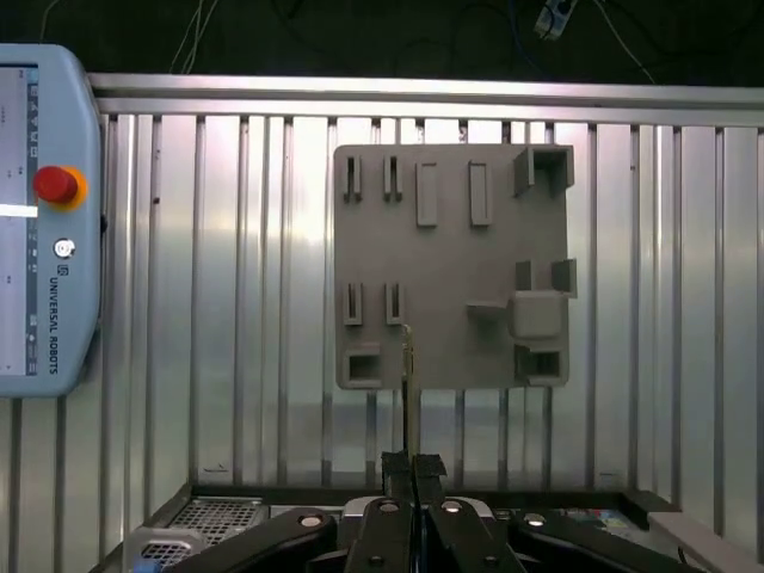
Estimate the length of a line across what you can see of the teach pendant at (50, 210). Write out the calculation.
Real size ≈ 29.2 cm
Edges: (50, 45), (50, 395)
Size in pixels = 395 - 45 = 350 px
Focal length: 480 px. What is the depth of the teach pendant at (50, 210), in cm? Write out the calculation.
Distance from the camera = focal length * real size / size in pixels = 480 * 29.2 / 350 = 40.0 cm
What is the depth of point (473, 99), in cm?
43.4
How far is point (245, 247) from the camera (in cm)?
42.5
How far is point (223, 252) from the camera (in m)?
0.425
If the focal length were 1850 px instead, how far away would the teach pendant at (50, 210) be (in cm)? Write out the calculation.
Distance from the camera = focal length * real size / size in pixels = 1850 * 29.2 / 350 = 154.3 cm
